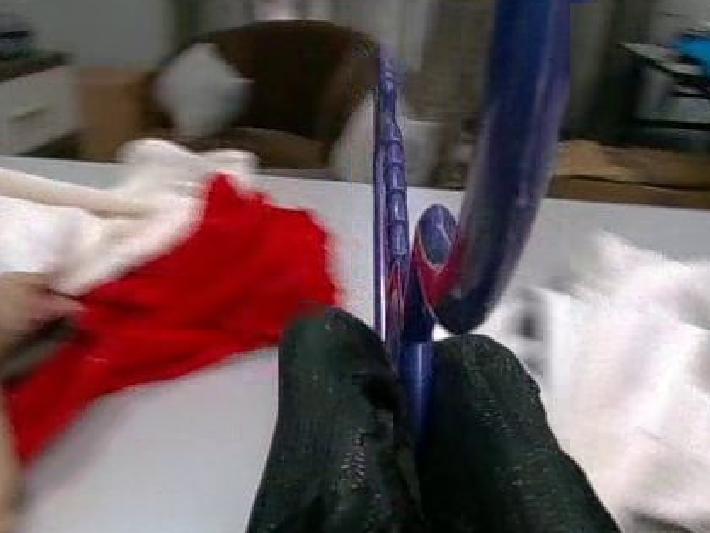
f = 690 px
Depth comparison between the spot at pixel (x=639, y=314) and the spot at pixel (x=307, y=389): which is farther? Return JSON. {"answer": "spot at pixel (x=639, y=314)"}
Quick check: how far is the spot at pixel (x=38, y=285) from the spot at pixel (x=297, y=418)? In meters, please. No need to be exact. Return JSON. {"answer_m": 0.30}
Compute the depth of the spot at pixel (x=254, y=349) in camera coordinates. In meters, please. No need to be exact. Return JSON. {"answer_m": 0.40}
